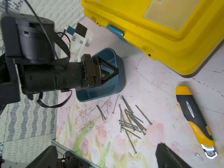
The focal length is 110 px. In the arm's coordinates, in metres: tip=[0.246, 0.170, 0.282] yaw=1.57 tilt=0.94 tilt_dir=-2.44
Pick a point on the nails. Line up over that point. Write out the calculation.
Nails: pixel (130, 121)
Where the gripper would land: (173, 125)
Offset right in the image ≈ -0.130 m
Offset up in the image ≈ 0.002 m
Image right, in the arm's axes = (cos(yaw), sin(yaw)) = (cos(1.57), sin(1.57)) = (0.001, 1.000)
Image up, in the arm's axes = (-sin(yaw), cos(yaw)) = (-1.000, 0.001)
Move = offset right * image right + offset up * image up = -0.130 * (0.001, 1.000) + 0.002 * (-1.000, 0.001) = (-0.002, -0.130) m
Goal = tip + move = (0.246, 0.170) + (-0.002, -0.130) = (0.244, 0.040) m
Distance to move = sqrt((-0.002)^2 + (-0.130)^2) = 0.130 m
Lined up before the move (within 0.02 m)? 0.130 >= 0.02, so no
